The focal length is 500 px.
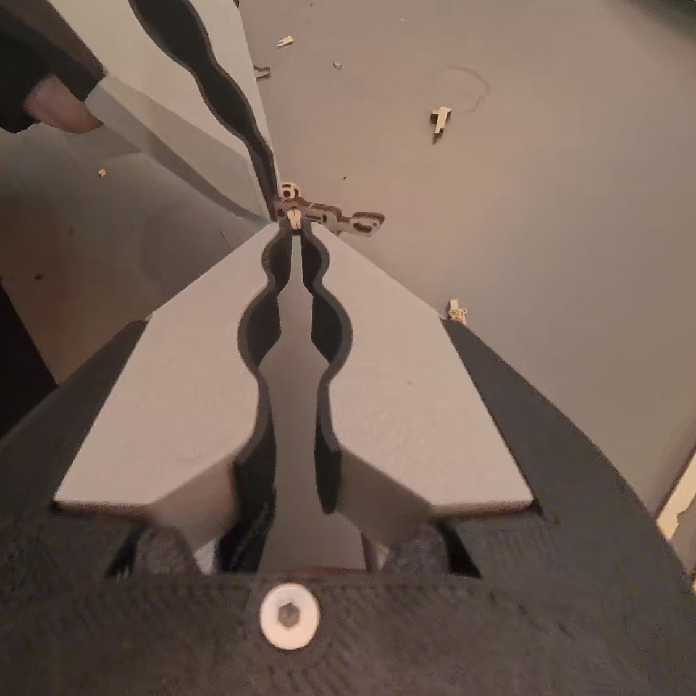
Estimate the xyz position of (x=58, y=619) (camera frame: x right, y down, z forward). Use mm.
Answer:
(-29, 26, 51)

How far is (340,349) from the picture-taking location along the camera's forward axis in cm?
10.0

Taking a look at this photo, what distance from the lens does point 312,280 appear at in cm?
12.7

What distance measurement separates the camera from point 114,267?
7.55 inches

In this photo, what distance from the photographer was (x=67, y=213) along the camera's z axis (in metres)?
0.199

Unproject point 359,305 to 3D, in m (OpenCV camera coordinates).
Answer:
(0.001, -0.010, 0.099)

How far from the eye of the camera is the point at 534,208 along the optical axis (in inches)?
8.11

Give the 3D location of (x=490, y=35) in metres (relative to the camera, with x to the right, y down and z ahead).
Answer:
(0.071, -0.162, 0.239)

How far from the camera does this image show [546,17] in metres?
0.244

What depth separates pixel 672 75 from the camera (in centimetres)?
23.1

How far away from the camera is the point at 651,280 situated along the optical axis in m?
0.197

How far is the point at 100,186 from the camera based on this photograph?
0.204 m
